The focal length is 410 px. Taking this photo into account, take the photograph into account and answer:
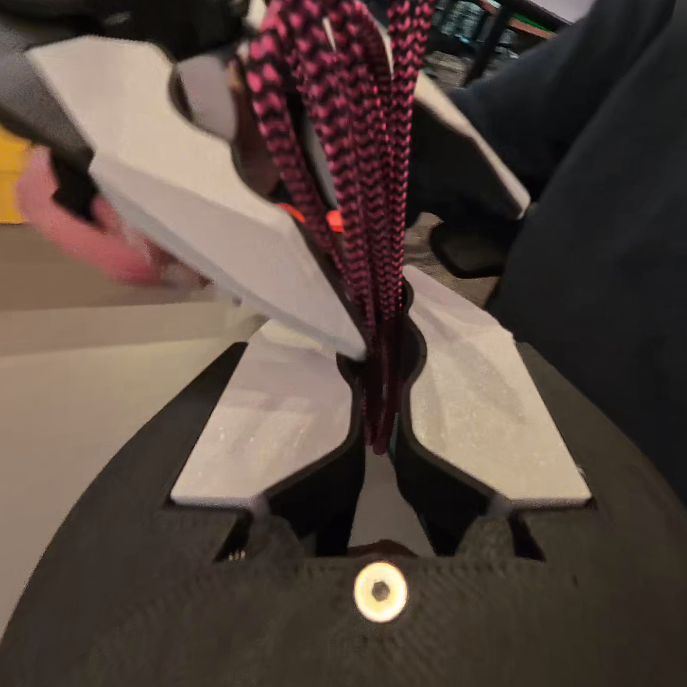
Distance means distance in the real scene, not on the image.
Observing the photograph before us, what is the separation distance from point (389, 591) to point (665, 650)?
3.0 centimetres

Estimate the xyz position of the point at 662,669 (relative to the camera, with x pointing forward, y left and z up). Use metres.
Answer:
(0.043, -0.033, -0.033)

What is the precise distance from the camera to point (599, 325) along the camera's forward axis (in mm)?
262

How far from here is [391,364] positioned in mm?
108

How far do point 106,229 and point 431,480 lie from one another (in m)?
0.130

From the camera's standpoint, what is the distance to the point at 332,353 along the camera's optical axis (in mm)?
93

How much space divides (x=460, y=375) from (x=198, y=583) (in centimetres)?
5.5

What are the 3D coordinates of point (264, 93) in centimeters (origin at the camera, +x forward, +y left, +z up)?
(5.9, 1.1, 3.7)

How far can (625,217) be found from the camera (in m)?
0.261

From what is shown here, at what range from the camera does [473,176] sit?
0.325 feet

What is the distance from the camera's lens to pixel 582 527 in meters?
0.059

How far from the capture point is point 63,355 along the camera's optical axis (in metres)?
0.290

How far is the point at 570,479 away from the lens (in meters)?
0.064

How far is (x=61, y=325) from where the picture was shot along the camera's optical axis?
0.991ft

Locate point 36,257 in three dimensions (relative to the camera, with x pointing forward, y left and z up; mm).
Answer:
(327, 223, 67)
